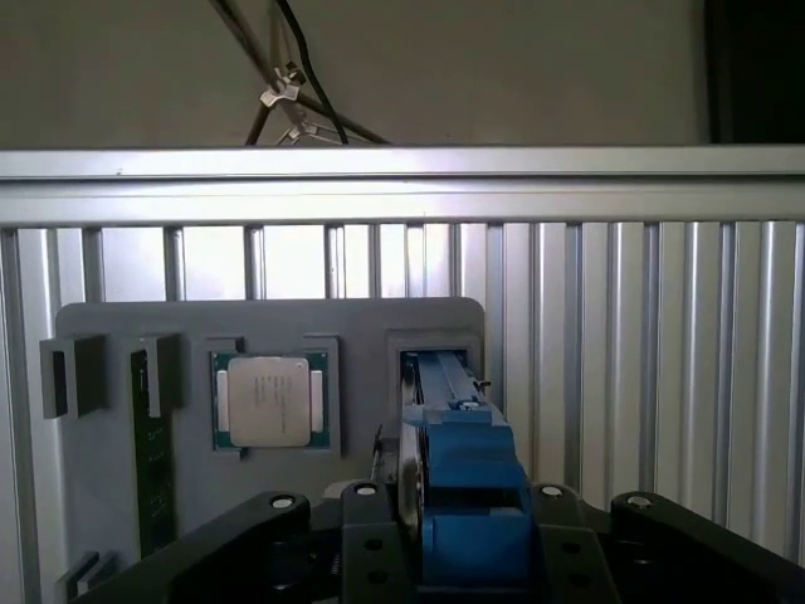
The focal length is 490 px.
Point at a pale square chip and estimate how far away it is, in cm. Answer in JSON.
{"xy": [269, 386], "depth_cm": 22.6}
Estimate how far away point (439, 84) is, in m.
1.015
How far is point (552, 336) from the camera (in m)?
0.251
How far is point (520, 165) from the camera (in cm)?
24.5
